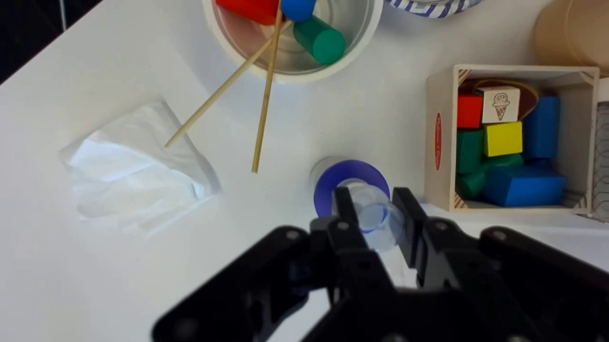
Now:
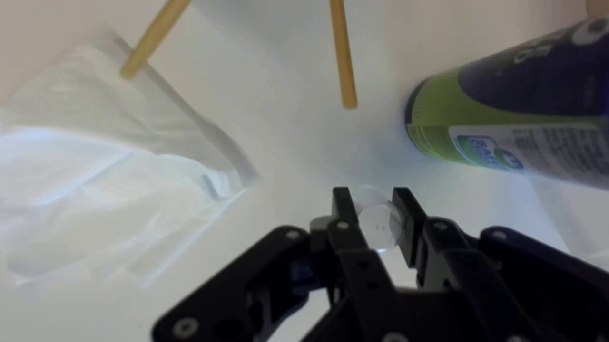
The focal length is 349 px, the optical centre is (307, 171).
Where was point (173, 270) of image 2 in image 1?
[163, 232]
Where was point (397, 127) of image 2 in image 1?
[306, 180]
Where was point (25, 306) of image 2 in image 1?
[78, 234]
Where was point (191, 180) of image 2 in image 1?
[184, 185]
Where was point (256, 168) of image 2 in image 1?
[221, 186]
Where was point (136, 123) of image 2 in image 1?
[163, 150]
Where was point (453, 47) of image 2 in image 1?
[346, 143]
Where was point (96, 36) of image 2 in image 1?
[153, 99]
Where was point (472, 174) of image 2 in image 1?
hidden
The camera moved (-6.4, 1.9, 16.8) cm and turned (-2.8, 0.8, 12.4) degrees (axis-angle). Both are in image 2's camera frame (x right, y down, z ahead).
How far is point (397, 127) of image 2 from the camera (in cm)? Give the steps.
Match in image 1: (306, 180)
Lens distortion: small
Without the rotation = (306, 180) rotated by (2.8, -0.8, -12.4) degrees = (301, 164)
Parallax in x = 301 - 397 = -96 px
Pixels from centre = 301 - 307 = -6 px
Depth = (focal length × move right - pixels from centre × move ahead) / parallax = (349 × (-6.4) - (-6) × 16.8) / (-96) = (-2233.6 - (-100.8)) / (-96) = -2132.8 / (-96) = 22.2 cm
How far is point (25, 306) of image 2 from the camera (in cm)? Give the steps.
Match in image 1: (78, 234)
Lens distortion: small
Without the rotation = (78, 234) rotated by (2.8, -0.8, -12.4) degrees = (91, 265)
Parallax in x = 91 - 25 = 66 px
Pixels from centre = 91 - 307 = -216 px
Depth = (focal length × move right - pixels from centre × move ahead) / parallax = (349 × (-6.4) - (-216) × 16.8) / 66 = (-2233.6 - (-3628.8)) / 66 = 1395.2 / 66 = 21.1 cm
